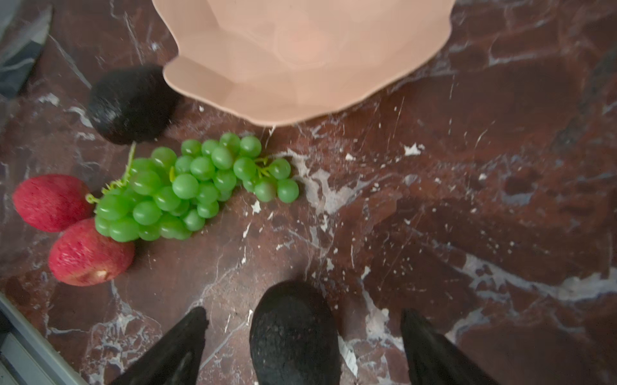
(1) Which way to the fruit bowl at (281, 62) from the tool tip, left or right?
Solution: left
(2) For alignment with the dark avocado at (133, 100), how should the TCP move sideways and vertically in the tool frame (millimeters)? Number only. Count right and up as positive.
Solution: [-157, 68]
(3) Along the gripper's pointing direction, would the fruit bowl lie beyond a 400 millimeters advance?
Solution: nope
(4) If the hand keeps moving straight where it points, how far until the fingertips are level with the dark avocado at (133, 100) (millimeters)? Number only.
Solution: 163
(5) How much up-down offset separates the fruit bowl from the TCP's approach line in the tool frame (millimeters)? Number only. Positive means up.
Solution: 100
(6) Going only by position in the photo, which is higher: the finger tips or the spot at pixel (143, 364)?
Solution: the finger tips
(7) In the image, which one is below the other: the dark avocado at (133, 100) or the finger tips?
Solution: the finger tips
